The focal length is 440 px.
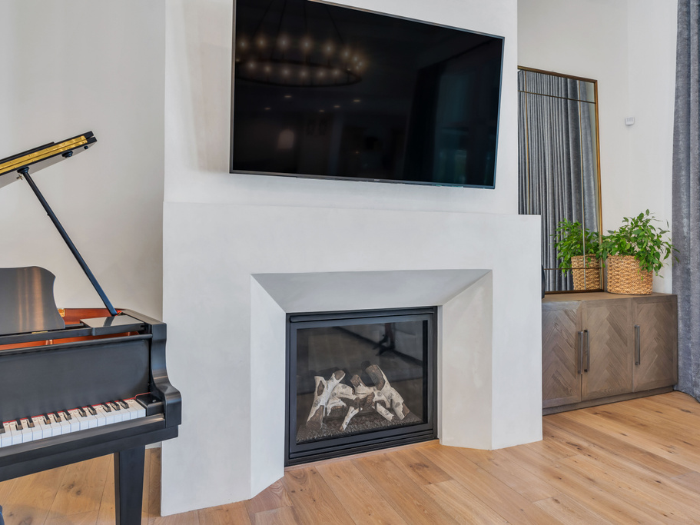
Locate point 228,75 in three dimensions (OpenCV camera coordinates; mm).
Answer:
(-544, -838, 1991)

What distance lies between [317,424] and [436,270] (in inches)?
39.7

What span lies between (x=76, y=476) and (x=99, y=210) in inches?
50.3

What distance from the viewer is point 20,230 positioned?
84.0 inches

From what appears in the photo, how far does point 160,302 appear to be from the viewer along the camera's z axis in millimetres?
2376

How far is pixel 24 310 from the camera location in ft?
4.56

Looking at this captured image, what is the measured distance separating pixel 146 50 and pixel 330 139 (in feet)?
3.76

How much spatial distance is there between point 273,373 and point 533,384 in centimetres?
144

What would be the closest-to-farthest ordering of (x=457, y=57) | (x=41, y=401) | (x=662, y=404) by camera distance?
(x=41, y=401) < (x=457, y=57) < (x=662, y=404)

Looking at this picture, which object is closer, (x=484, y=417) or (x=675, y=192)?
(x=484, y=417)

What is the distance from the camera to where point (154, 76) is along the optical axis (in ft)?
7.67

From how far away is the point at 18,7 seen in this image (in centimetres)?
214

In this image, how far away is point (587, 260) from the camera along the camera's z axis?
349 centimetres

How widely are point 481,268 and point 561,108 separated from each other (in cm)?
193

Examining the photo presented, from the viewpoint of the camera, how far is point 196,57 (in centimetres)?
194

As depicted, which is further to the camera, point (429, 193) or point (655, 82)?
point (655, 82)

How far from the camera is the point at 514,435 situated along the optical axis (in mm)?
2415

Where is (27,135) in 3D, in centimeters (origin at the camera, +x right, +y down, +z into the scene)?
(-156, -61, 214)

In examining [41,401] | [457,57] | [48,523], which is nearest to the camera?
[41,401]

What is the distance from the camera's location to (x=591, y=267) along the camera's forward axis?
11.5 ft

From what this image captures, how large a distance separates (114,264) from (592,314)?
2907 millimetres

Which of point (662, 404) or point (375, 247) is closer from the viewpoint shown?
point (375, 247)

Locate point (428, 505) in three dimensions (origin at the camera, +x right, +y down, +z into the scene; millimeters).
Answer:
(327, 1011, 1847)
